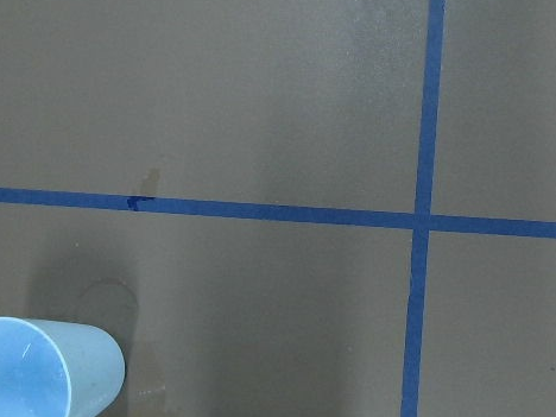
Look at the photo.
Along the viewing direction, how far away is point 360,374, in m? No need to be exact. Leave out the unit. 0.33
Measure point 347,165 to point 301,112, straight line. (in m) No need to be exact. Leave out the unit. 0.05
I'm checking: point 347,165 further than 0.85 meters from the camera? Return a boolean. False
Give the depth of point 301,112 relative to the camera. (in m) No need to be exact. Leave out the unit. 0.36
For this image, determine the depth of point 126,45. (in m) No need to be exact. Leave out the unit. 0.39
